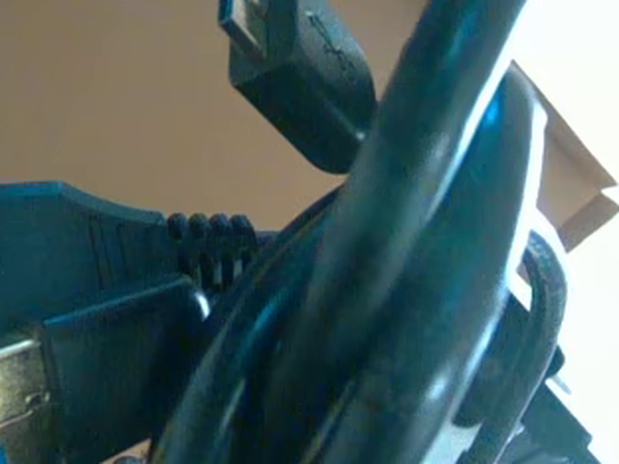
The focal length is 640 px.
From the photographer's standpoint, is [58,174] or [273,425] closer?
[273,425]

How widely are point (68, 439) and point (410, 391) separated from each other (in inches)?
2.17

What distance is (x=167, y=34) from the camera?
791mm

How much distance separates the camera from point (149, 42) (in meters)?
0.790

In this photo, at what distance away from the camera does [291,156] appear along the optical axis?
32.51 inches

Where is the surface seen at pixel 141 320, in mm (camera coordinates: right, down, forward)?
(-27, 14, 99)

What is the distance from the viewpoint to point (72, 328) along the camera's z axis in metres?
0.093

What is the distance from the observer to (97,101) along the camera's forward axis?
2.595ft

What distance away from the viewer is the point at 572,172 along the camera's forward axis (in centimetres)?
85.3

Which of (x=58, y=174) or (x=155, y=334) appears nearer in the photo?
(x=155, y=334)

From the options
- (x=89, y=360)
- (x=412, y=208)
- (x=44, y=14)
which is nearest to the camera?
(x=412, y=208)

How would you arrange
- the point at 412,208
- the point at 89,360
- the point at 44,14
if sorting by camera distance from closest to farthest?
the point at 412,208 → the point at 89,360 → the point at 44,14

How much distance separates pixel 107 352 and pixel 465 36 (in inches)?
2.59

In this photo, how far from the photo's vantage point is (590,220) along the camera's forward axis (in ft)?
2.837

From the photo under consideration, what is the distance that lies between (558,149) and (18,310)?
0.834 metres

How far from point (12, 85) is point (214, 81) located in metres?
0.257

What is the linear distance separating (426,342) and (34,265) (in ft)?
0.207

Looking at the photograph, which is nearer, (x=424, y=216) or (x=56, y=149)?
(x=424, y=216)

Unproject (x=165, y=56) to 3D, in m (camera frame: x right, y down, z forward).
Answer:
(-0.181, -0.219, 0.794)

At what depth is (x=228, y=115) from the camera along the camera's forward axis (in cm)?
81.1

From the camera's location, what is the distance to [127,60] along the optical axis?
2.591ft

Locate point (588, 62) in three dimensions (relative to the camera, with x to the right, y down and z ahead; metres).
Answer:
(0.961, -0.594, 2.484)
